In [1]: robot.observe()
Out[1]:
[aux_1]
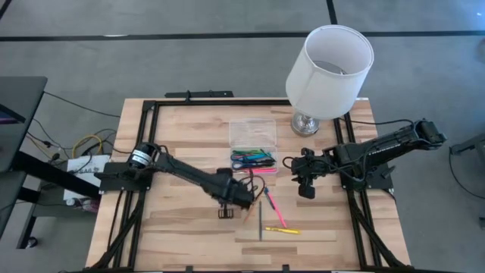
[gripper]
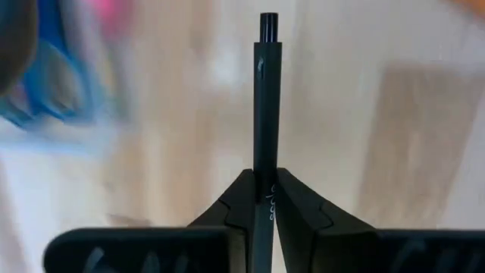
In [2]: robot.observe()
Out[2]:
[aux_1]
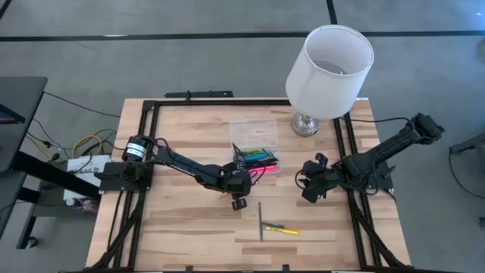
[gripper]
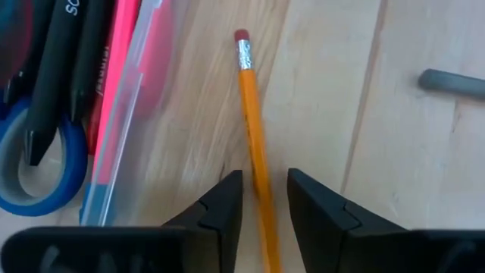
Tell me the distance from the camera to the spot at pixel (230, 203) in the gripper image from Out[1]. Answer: 72 mm or so.
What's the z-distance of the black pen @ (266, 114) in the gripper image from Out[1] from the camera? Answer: Somewhere near 88 mm.
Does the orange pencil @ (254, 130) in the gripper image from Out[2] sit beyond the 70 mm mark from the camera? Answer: yes
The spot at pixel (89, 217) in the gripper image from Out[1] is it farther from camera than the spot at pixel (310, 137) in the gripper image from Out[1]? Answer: yes
